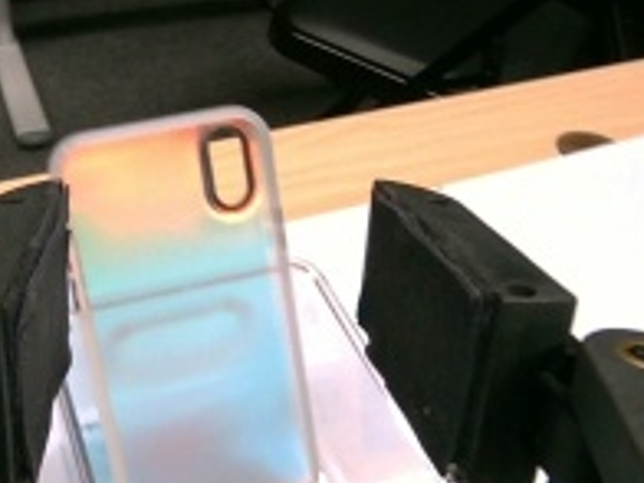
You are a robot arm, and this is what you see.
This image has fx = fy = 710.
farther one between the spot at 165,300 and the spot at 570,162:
The spot at 570,162
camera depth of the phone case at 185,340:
235 millimeters
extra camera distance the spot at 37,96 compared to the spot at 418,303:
1343 millimeters
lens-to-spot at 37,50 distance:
1560 millimeters
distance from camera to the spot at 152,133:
220 millimeters
